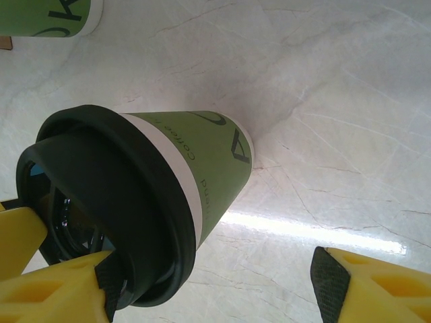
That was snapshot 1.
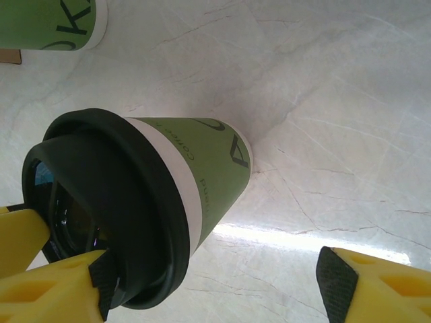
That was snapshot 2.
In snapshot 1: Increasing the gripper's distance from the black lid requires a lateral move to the right.
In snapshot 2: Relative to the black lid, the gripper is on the right.
